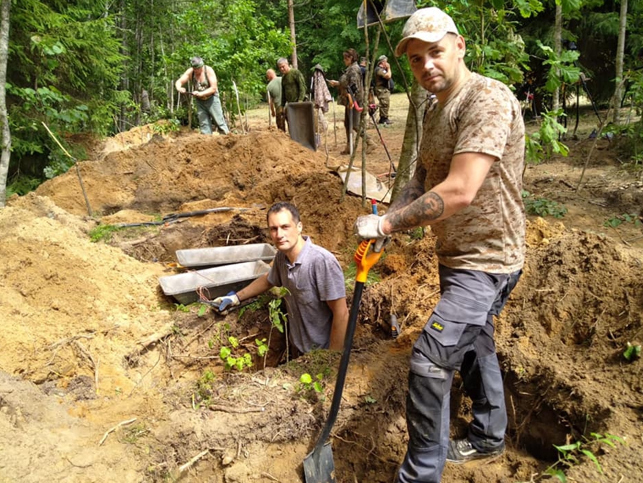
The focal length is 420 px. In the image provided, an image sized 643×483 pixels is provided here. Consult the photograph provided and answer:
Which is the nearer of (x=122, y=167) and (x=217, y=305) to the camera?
(x=217, y=305)

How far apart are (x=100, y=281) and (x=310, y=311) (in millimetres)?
2144

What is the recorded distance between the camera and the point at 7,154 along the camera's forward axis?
5.33 meters

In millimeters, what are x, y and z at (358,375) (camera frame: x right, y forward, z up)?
(236, 2654, -845)

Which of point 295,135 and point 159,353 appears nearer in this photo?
point 159,353

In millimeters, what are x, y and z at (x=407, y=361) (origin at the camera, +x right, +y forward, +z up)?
(578, 2818, -805)

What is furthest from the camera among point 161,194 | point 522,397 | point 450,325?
point 161,194

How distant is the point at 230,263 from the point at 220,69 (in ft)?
27.1

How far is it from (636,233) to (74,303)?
5.59 m

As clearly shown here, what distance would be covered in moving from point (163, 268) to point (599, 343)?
4.02m

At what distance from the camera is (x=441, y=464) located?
6.37ft

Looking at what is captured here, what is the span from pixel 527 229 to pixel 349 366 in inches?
94.5

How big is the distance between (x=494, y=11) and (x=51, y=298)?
16.0 feet

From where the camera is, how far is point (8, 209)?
508cm

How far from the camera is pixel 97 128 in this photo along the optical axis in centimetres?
980

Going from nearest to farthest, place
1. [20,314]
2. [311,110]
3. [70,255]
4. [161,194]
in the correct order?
[20,314] < [70,255] < [161,194] < [311,110]

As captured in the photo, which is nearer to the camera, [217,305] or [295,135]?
[217,305]

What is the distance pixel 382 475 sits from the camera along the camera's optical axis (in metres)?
2.43

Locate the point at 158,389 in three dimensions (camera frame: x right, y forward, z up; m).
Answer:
(-1.14, 2.94, -1.03)

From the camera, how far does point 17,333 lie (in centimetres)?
305

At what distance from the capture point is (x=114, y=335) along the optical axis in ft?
11.3

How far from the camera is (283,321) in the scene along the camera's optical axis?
3.75 m

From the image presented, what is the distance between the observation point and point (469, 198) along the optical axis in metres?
1.64
